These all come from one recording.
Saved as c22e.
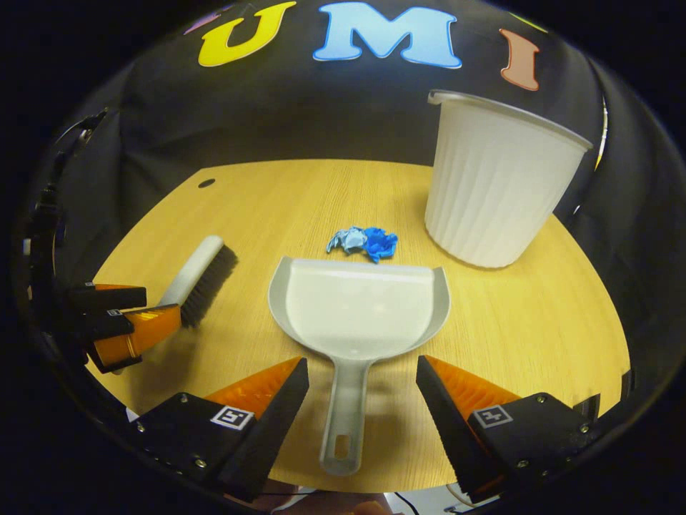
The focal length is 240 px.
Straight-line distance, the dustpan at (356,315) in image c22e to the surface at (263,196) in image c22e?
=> 347 mm.
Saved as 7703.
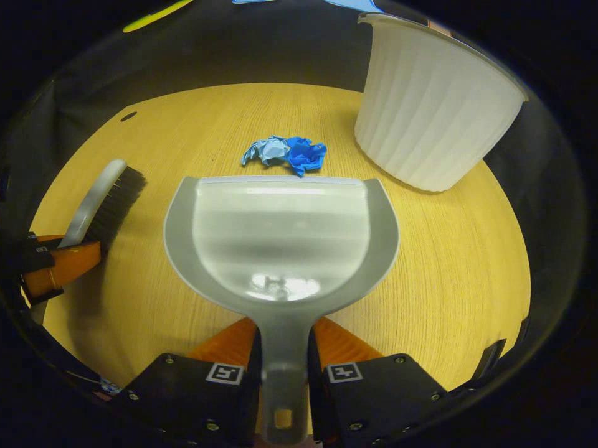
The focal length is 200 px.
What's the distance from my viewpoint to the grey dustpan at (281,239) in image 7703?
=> 173 mm.
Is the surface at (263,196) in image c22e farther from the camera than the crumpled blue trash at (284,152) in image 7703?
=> Yep.
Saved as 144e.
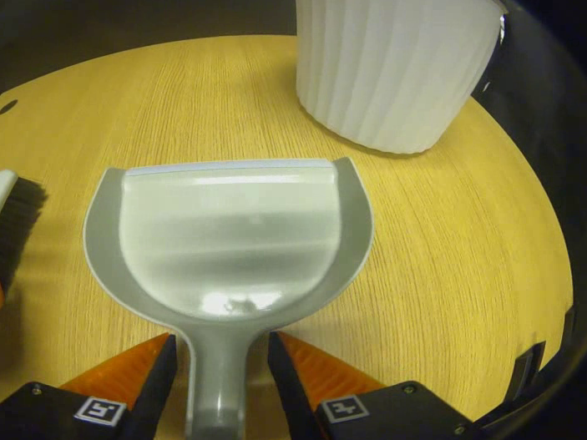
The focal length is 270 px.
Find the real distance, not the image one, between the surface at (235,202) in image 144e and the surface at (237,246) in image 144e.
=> 37 mm.
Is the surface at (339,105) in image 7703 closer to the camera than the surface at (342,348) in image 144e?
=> Nope.
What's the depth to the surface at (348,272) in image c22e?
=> 286 mm.
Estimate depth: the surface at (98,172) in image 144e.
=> 192 mm.
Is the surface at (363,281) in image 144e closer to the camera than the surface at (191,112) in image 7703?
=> Yep.
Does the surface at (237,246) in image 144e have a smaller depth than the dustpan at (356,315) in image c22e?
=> Yep.
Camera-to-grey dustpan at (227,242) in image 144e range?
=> 171 mm.
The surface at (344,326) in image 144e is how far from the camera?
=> 173 mm.
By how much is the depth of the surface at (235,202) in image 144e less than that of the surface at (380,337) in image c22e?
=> 41 mm.
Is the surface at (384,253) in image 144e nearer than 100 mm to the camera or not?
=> Nope.
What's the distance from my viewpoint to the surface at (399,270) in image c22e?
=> 279 mm.
